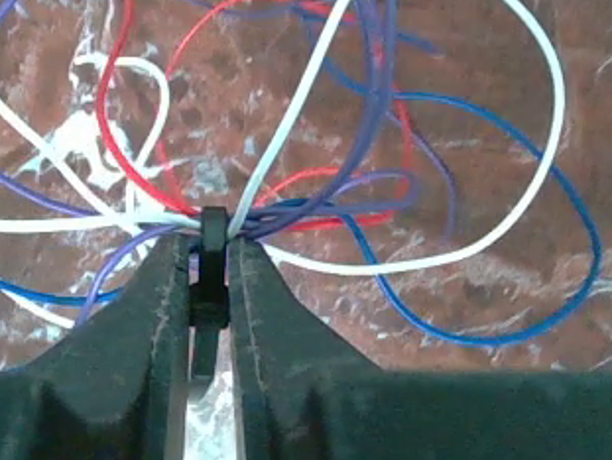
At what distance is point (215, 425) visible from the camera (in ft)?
1.235

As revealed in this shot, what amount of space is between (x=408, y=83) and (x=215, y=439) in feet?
0.625

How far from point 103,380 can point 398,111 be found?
28.5 centimetres

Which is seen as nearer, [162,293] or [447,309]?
[162,293]

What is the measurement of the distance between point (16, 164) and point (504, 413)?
0.354 metres

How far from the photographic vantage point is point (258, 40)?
343 millimetres

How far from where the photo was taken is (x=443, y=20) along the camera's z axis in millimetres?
341

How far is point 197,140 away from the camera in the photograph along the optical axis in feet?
1.154

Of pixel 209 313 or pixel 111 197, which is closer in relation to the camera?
pixel 209 313

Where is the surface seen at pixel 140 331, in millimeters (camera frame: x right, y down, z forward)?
(-20, 12, 94)

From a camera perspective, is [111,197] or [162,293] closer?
[162,293]

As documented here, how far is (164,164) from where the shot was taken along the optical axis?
0.354 m

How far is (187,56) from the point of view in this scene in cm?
34.4

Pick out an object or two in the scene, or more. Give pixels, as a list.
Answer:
- wires (138,195)

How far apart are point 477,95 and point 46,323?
228 millimetres

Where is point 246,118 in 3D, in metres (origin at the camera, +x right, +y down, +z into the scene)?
(-0.027, -0.051, 0.350)

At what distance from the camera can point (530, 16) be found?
34.0cm

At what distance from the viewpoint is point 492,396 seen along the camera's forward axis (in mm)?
35
